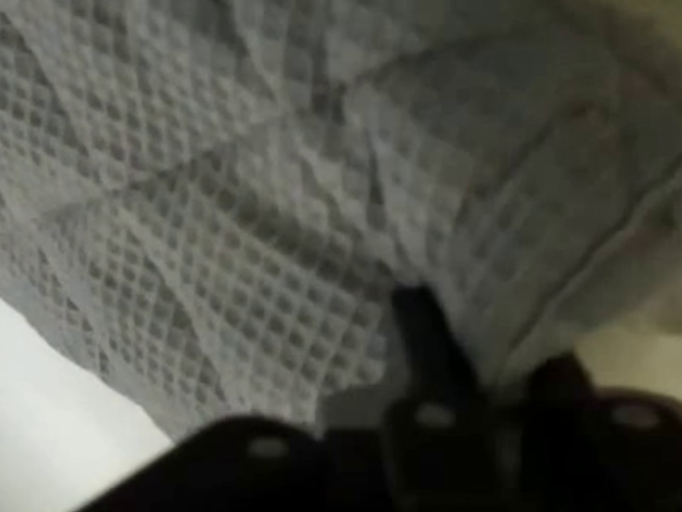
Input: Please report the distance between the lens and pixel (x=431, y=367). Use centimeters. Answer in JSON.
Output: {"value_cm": 14.4}
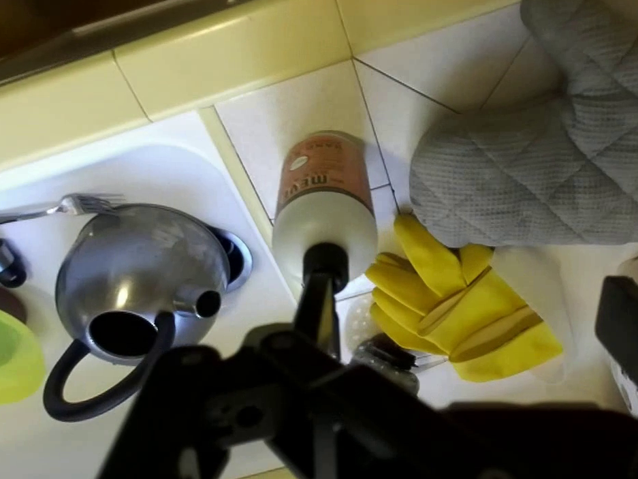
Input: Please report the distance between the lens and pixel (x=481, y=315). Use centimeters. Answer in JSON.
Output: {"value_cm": 44.6}
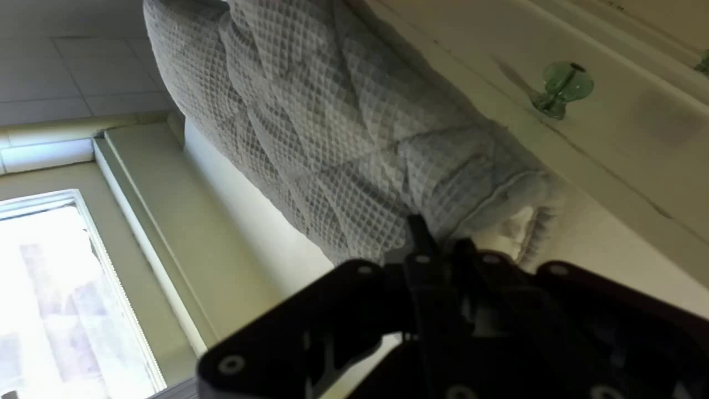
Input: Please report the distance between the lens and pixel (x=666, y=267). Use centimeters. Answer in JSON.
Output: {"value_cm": 19.2}
